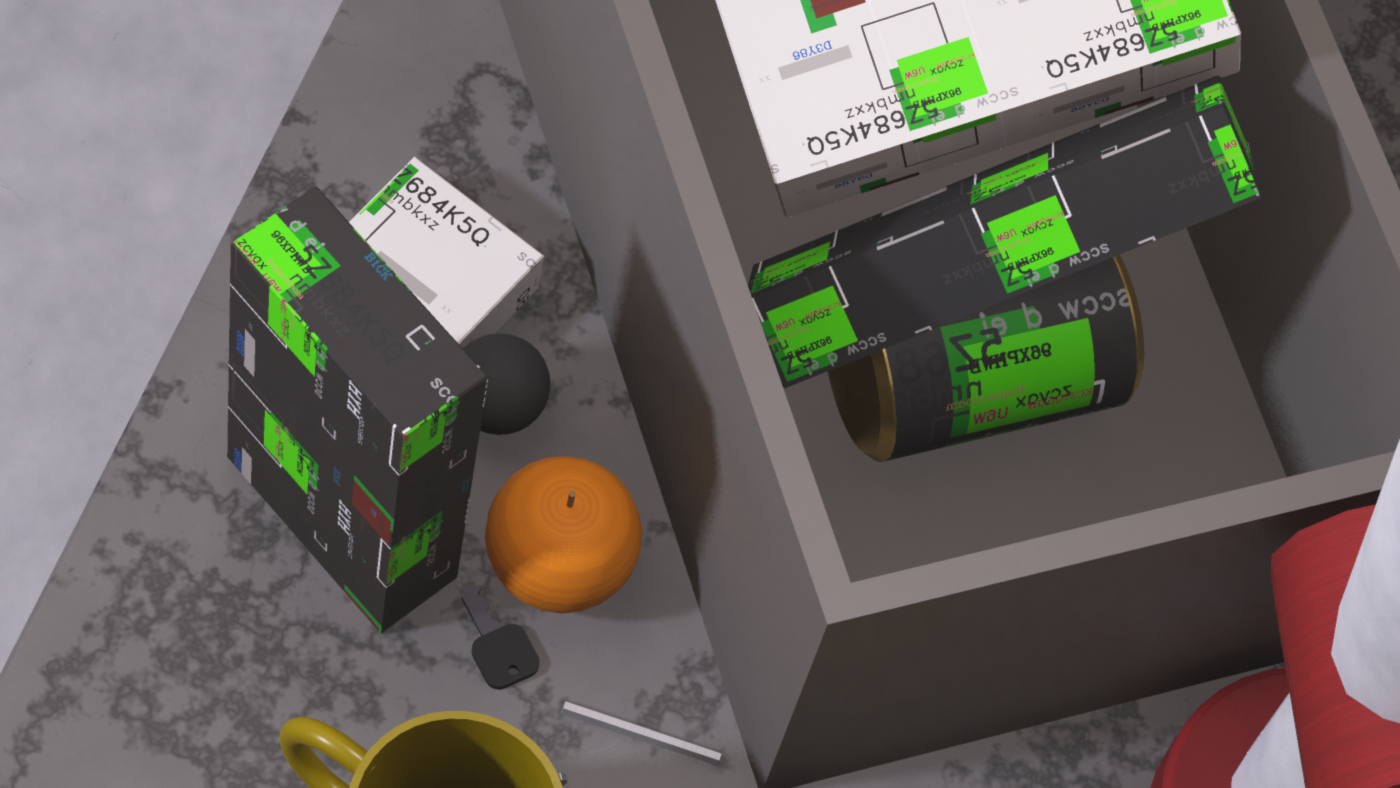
closest between the box at pixel (350,408) and the spot at (737,183): the box at pixel (350,408)
closest between the spot at (732,126) and the spot at (1354,515): the spot at (1354,515)
sensor-to-key at pixel (499,645) distance: 1.43 metres
viewer distance to the spot at (1160,769): 1.43 metres
point-to-point distance the box at pixel (350,408)–the key at pixel (499,645): 0.17 metres
d(the spot at (1160,769), the spot at (1174,44)): 0.28 metres
